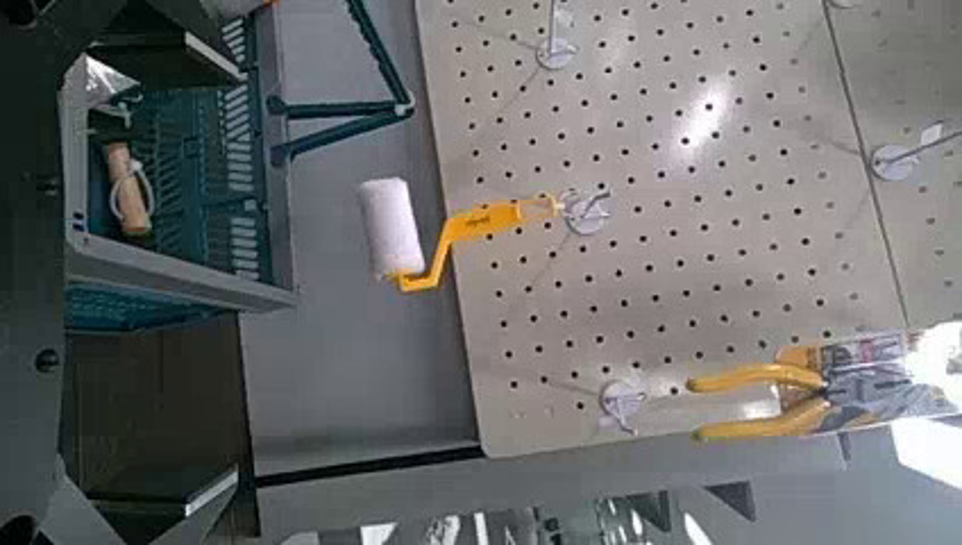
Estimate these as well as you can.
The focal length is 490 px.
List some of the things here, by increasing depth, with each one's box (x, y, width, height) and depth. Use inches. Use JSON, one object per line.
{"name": "yellow handled pliers", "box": [685, 363, 164, 78], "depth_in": 14.1}
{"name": "yellow paint roller", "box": [358, 177, 205, 116], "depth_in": 15.2}
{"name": "teal plastic basket", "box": [66, 20, 206, 312], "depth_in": 16.1}
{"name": "metal pegboard hook", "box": [871, 120, 91, 62], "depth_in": 17.6}
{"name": "metal pegboard hook", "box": [599, 379, 48, 57], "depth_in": 17.7}
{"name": "beige pegboard", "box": [830, 0, 132, 327], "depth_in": 18.0}
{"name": "beige pegboard", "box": [417, 0, 486, 456], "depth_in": 18.0}
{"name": "metal pegboard hook", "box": [560, 188, 53, 48], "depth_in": 18.6}
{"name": "metal pegboard hook", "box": [535, 0, 41, 70], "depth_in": 19.5}

